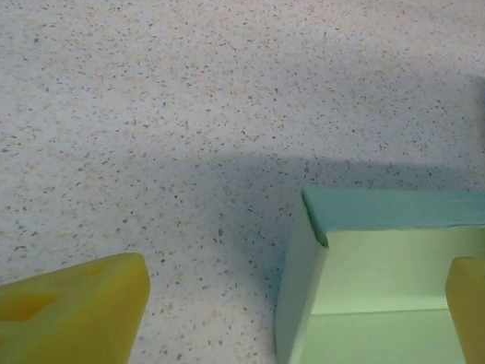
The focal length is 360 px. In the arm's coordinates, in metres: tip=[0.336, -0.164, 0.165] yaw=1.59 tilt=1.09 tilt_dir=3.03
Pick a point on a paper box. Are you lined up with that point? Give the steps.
Paper box: at (371, 253)
Where the gripper would land if it went straight down: (237, 336)
Offset right in the picture ≈ 0.072 m
Offset up in the picture ≈ 0.043 m
Picture right, in the arm's axes = (cos(yaw), sin(yaw)) = (cos(1.59), sin(1.59)) = (-0.019, 1.000)
Picture up, in the arm's axes = (-sin(yaw), cos(yaw)) = (-1.000, -0.019)
Move = offset right × picture right + offset up × picture up = 0.072 × (-0.019, 1.000) + 0.043 × (-1.000, -0.019) = (-0.044, 0.071) m
New position = tip + move = (0.336, -0.164) + (-0.044, 0.071) = (0.292, -0.093) m
Distance to move = √((-0.044)² + 0.071²) = 0.084 m
Lined up (within 0.02 m)? 0.084 ≥ 0.02, so no
